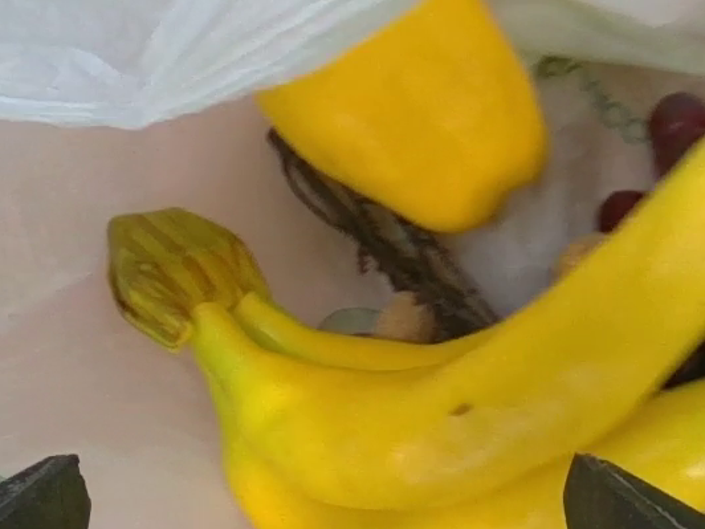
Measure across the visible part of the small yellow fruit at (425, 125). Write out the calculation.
Physical size ≈ 6.4 cm
Opposite edges: (337, 178), (523, 67)
Size in the image = √((523 - 337)² + (178 - 67)²) = 217 px
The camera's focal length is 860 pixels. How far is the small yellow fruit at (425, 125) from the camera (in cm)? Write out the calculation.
Depth = focal length × physical size / size in the image = 860 × 6.4 / 217 = 25.4 cm
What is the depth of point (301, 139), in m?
0.260
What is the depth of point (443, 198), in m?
0.259
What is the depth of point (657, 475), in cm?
19.2
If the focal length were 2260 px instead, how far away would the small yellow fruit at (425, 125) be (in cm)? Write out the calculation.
Depth = focal length × physical size / size in the image = 2260 × 6.4 / 217 = 66.7 cm
